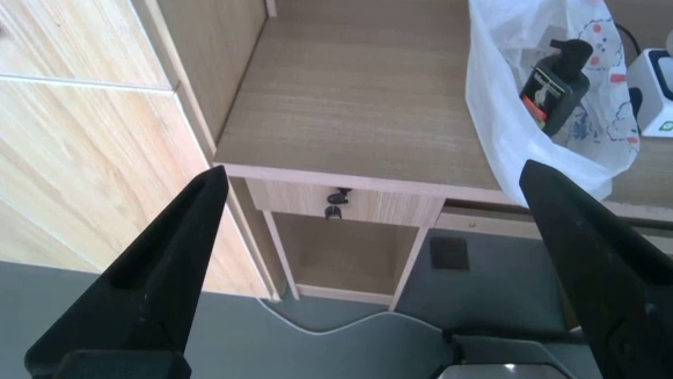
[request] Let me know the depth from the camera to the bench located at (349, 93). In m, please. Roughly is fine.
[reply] ~0.59 m.
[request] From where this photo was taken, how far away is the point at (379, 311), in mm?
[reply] ~1122 mm.
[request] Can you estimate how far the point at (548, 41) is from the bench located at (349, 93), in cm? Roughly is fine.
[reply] ~34 cm.
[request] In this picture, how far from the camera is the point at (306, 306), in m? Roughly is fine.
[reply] ~1.13 m.
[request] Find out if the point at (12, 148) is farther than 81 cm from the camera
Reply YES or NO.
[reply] NO.
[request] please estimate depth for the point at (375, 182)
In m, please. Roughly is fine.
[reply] ~0.50 m.
